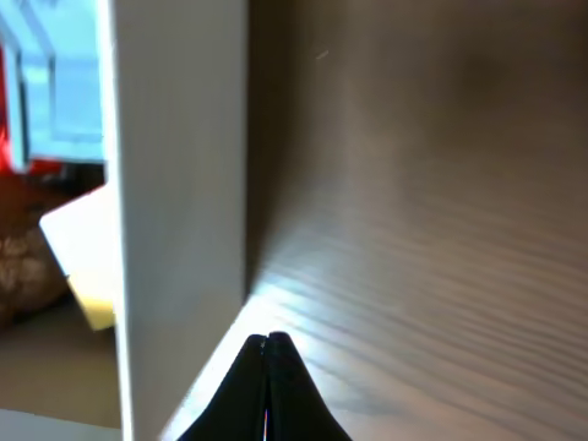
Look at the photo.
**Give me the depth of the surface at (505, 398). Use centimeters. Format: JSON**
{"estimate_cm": 18.4}

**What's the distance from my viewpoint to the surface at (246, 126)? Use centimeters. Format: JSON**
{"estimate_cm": 17.7}

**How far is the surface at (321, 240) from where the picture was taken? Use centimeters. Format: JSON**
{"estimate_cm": 18.2}

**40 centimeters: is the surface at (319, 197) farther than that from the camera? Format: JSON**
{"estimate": false}

